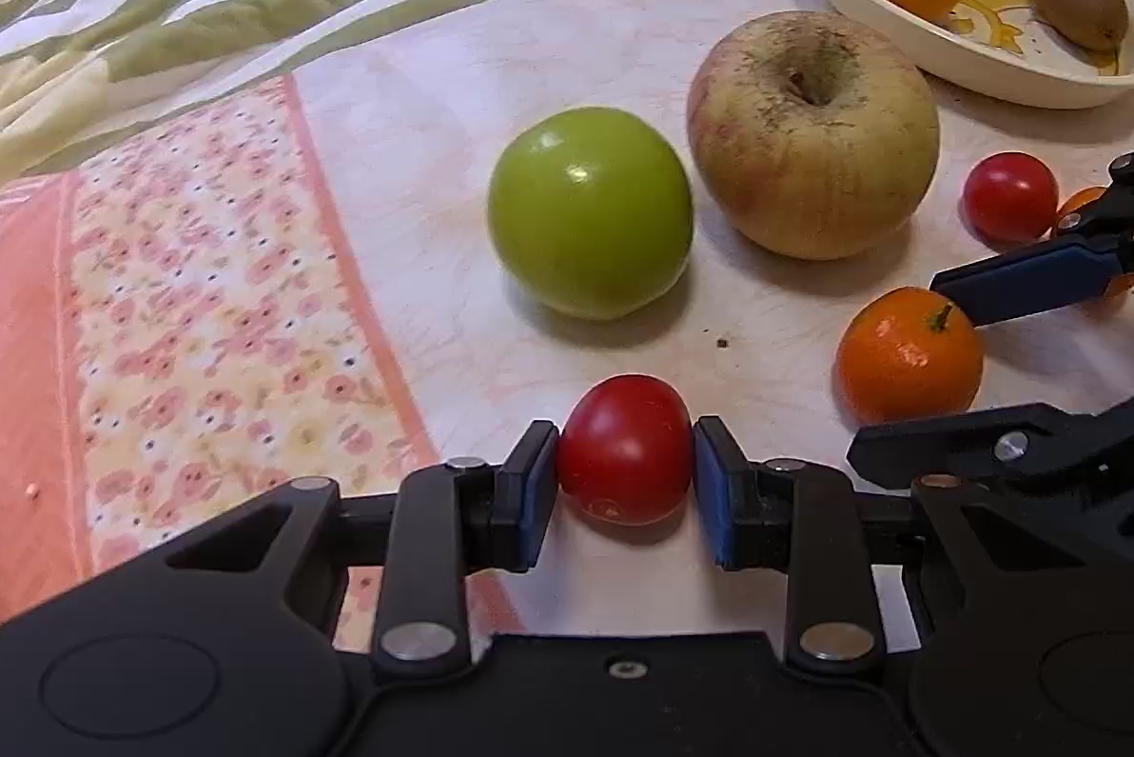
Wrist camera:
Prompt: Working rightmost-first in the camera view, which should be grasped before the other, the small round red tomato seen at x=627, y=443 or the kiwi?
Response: the kiwi

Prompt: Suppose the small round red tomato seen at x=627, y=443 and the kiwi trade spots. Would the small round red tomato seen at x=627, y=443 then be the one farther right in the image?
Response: yes

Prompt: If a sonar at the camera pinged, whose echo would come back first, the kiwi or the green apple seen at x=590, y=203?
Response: the green apple

